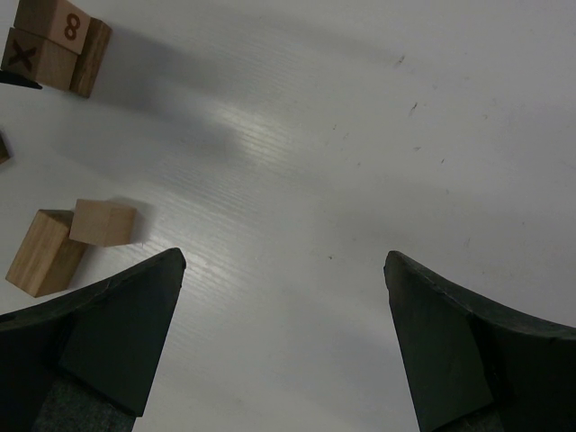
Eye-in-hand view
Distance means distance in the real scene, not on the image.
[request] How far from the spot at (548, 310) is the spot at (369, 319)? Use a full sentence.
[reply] The spot at (369, 319) and the spot at (548, 310) sit about 12.2 centimeters from each other.
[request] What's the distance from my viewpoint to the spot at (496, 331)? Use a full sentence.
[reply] The image puts the spot at (496, 331) at a depth of 6.7 centimeters.
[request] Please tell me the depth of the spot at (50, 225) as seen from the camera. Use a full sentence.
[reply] In this image, the depth of the spot at (50, 225) is roughly 25.5 centimeters.
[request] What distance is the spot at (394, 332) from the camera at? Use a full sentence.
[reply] The estimated depth of the spot at (394, 332) from the camera is 25.2 centimeters.
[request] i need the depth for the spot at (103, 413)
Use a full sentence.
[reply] The distance between the lens and the spot at (103, 413) is 9.1 centimeters.
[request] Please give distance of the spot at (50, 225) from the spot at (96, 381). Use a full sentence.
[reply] The spot at (50, 225) and the spot at (96, 381) are 21.4 centimeters apart.
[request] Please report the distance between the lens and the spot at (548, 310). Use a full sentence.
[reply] The distance from the camera to the spot at (548, 310) is 24.0 centimeters.
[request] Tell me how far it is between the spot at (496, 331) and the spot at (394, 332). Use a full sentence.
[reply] Measured point to point, the spot at (496, 331) and the spot at (394, 332) are 19.8 centimeters apart.
